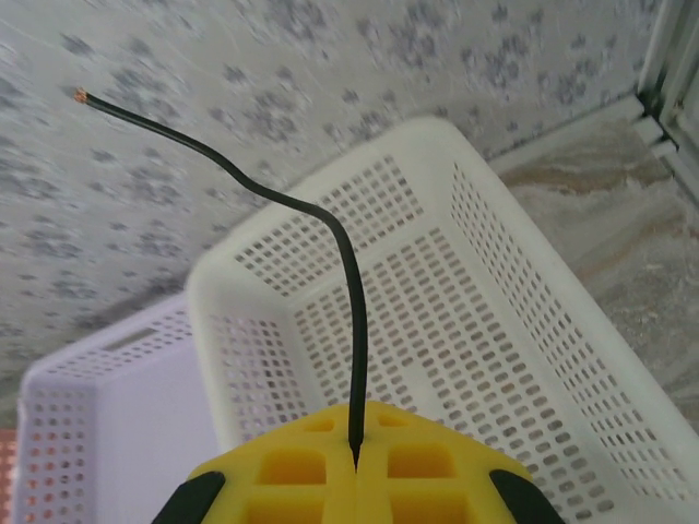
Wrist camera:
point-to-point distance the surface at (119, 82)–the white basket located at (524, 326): 33 cm
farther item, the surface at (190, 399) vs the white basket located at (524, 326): The surface at (190, 399)
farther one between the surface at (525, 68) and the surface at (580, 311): The surface at (525, 68)
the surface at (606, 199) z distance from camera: 37 cm
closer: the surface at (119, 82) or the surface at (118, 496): The surface at (119, 82)
